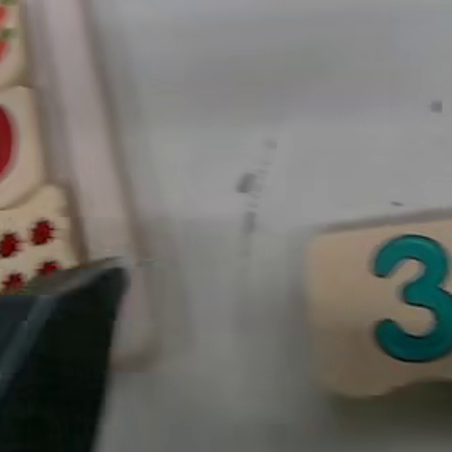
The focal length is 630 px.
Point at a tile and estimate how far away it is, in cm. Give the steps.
Pixel: (428, 300)
Endpoints: (417, 224), (429, 379)
Size in the image = √((429 - 417)² + (379 - 224)²) = 155 px
Real size ≈ 2.6 cm
Depth = focal length · real size / size in the image = 630 · 2.6 / 155 = 10.6 cm
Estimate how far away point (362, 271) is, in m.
0.105
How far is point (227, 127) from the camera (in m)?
0.124
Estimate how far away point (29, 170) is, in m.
0.123
